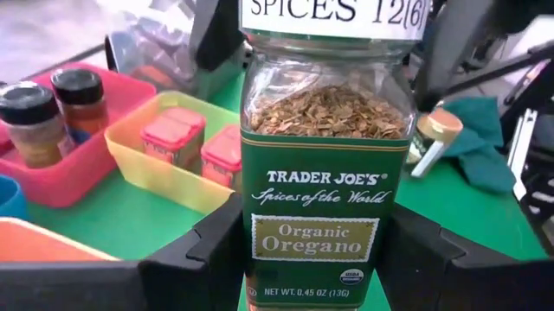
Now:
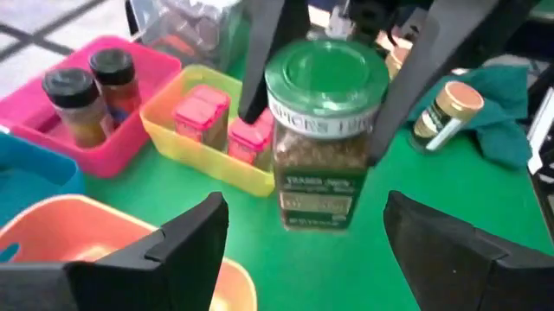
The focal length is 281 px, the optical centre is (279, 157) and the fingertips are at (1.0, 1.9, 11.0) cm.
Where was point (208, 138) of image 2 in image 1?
[179, 160]
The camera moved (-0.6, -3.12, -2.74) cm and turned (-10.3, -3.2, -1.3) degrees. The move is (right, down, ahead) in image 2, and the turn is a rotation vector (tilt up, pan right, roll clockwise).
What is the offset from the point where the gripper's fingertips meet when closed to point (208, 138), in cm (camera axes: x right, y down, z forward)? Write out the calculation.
Same point in image 1: (179, 160)
Lens distortion: small
With the camera's turn undone = (179, 160) rotated by (10.3, 3.2, 1.3) degrees = (196, 107)
Parallax in y = 107 − 138 = -31 px
Pixels from centre = 107 − 157 = -50 px
Depth = (focal length × move down − pixels from centre × move ahead) ÷ parallax = (281 × (-3.12) − (-50) × (-2.74)) ÷ (-31) = (-876.72 − 137) ÷ (-31) = -1013.72 ÷ (-31) = 32.7 cm
Right of the camera = (x − centre x) × depth ÷ focal length = (208 − 279) × 32.7 ÷ 281 = -8.3 cm
Down from the camera = (y − centre y) × depth ÷ focal length = (138 − 157) × 32.7 ÷ 281 = -2.2 cm
Offset = (right, down, depth) − fingertips = (-8.3, -2.2, 32.7) − (1.0, 1.9, 11.0) = (-9.3, -4.1, 21.7) cm
Is that point where the fingertips would close? no
